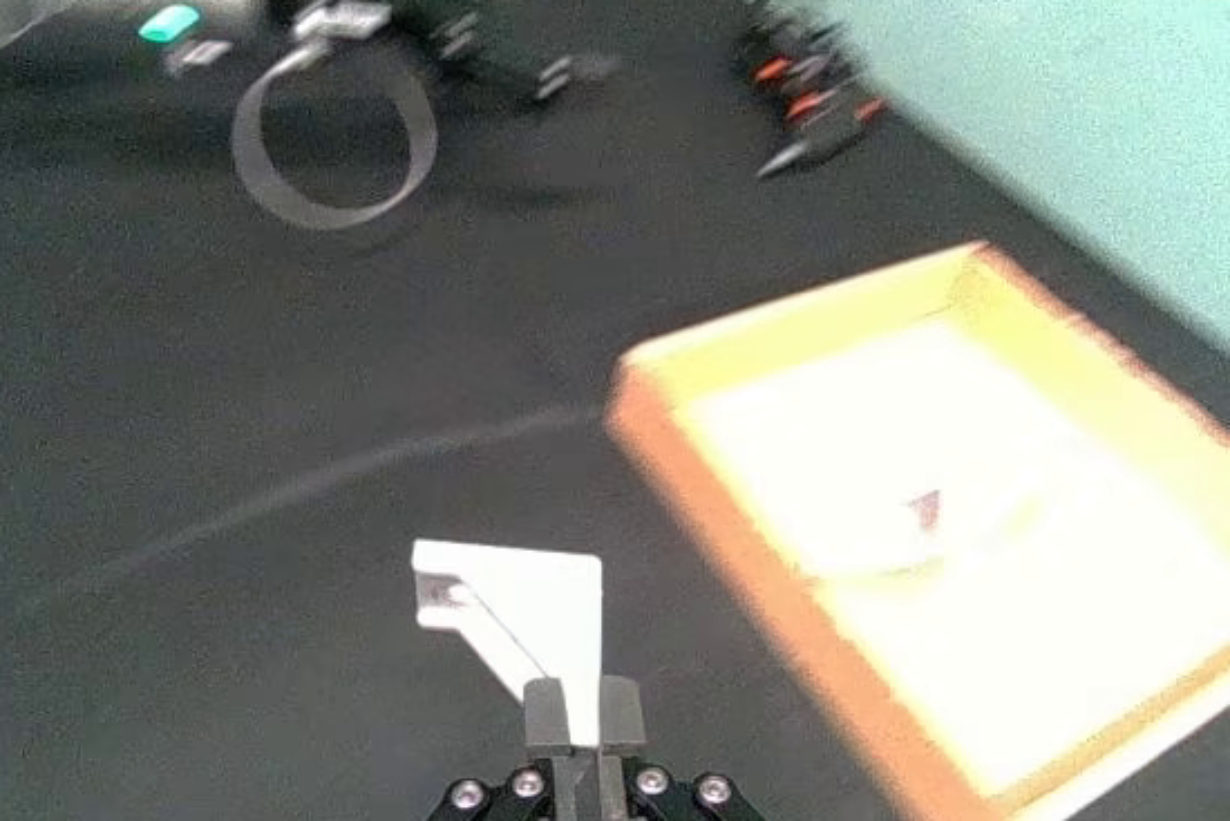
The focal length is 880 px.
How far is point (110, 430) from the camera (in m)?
0.34
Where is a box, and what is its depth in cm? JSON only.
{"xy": [964, 511], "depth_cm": 35.3}
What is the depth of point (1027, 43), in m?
0.78
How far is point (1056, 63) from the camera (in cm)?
76.4
